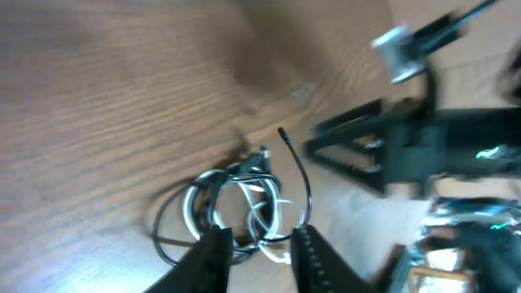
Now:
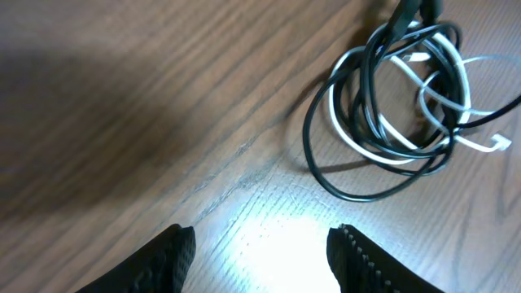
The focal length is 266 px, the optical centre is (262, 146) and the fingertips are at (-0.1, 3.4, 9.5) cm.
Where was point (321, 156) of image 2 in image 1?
[168, 230]
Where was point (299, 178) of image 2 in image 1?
[146, 241]
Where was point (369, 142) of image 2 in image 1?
[204, 232]
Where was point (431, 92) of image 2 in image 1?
[255, 213]
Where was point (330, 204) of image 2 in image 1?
[161, 268]
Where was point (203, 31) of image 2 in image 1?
[123, 125]
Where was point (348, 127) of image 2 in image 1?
[193, 217]
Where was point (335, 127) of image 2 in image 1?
[184, 215]
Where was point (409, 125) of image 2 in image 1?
[237, 230]
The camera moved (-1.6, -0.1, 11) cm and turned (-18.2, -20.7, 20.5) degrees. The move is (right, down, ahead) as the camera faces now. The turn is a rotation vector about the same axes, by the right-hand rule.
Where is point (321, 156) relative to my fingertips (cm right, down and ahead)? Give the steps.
Match in image 1: (168, 230)
Lens distortion: small
Corrected for the turn = (168, 230) rotated by (18.2, 20.7, -20.5) degrees = (286, 150)
Parallax in x = 286 - 321 = -35 px
Pixels from centre = 286 - 262 = 24 px
Depth = (focal length * move right - pixels from centre * move ahead) / parallax = (266 * (-1.6) - 24 * 11) / (-35) = (-425.6 - 264) / (-35) = -689.6 / (-35) = 19.7 cm
Right of the camera = (x - centre x) * depth / focal length = (321 - 262) * 19.7 / 266 = 4.4 cm
Down from the camera = (y - centre y) * depth / focal length = (156 - 146) * 19.7 / 266 = 0.7 cm
Offset = (right, down, depth) - fingertips = (4.4, 0.7, 19.7) - (-0.1, 3.4, 9.5) = (4.5, -2.7, 10.2) cm
Is that point where the fingertips would close? no
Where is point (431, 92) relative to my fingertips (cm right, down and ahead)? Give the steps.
Match in image 1: (255, 213)
Lens distortion: small
Corrected for the turn = (255, 213) rotated by (18.2, 20.7, -20.5) degrees = (362, 110)
Parallax in x = 362 - 431 = -69 px
Pixels from centre = 362 - 262 = 100 px
Depth = (focal length * move right - pixels from centre * move ahead) / parallax = (266 * (-1.6) - 100 * 11) / (-69) = (-425.6 - 1100) / (-69) = -1525.6 / (-69) = 22.1 cm
Right of the camera ~ 14.2 cm
Down from the camera ~ -4.6 cm
Offset = (right, down, depth) - fingertips = (14.2, -4.6, 22.1) - (-0.1, 3.4, 9.5) = (14.3, -8.0, 12.6) cm
Is that point where the fingertips would close? no
